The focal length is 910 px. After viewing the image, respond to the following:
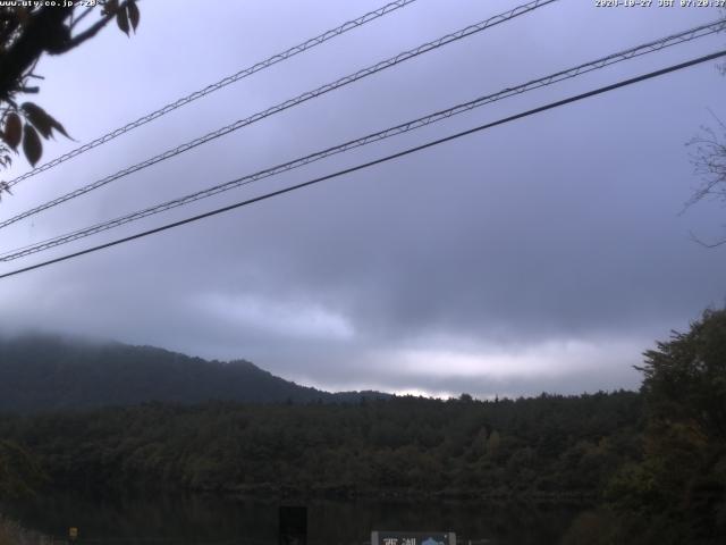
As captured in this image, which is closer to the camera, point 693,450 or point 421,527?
point 693,450

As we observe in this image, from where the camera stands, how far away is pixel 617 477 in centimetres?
3294

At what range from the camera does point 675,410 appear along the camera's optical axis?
3091cm

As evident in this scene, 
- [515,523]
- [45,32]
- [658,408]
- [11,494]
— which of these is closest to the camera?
[45,32]

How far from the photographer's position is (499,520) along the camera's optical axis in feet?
255

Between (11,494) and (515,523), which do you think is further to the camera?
(515,523)

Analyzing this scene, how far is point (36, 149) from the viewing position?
3373mm

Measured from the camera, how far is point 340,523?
71.9 m

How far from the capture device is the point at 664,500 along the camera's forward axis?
97.5ft

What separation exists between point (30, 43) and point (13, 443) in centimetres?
2532

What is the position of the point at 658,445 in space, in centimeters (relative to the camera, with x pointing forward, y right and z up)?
(3055, 996, -583)

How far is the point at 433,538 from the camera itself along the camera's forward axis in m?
15.2

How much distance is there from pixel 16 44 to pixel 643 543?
29.3m

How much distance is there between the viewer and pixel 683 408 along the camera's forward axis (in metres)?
30.5

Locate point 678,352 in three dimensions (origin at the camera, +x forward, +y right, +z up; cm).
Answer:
(3083, 1074, -272)

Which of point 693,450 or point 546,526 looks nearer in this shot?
point 693,450

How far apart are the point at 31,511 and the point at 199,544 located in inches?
1055

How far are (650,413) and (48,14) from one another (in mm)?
32647

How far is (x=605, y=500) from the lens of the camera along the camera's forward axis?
3488cm

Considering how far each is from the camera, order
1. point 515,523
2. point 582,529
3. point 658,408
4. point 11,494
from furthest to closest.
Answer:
1. point 515,523
2. point 582,529
3. point 658,408
4. point 11,494

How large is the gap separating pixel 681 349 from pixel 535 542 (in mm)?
28579

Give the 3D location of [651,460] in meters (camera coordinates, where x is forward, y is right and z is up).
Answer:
(31.50, 10.03, -6.52)

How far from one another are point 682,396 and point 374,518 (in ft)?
170
